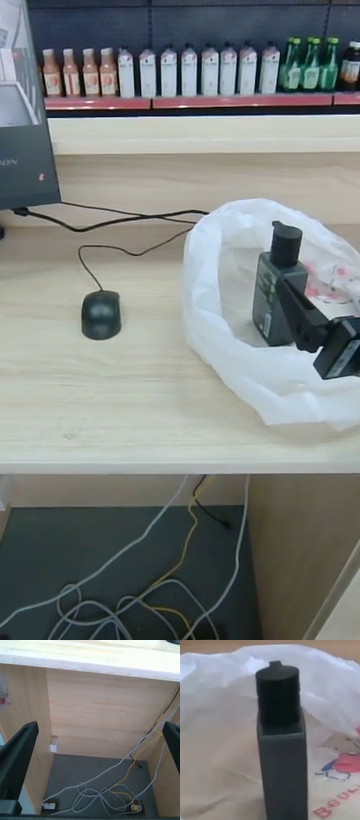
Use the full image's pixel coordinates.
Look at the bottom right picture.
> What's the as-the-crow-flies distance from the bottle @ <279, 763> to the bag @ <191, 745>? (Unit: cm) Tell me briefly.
Just about 11.0 cm.
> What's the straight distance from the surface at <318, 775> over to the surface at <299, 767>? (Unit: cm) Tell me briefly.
11.8 cm or so.
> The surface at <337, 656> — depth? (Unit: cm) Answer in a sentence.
The camera is 51.8 cm from the surface at <337, 656>.
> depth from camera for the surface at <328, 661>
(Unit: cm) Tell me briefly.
Close to 34.1 cm.
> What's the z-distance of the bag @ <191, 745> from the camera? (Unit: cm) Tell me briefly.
About 29.0 cm from the camera.
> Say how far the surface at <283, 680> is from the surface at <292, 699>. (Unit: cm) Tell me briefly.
Looks like 1.6 cm.
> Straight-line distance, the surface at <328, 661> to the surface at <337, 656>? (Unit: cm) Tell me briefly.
approx 19.0 cm
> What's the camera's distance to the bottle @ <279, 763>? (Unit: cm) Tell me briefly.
Roughly 21.8 cm from the viewpoint.
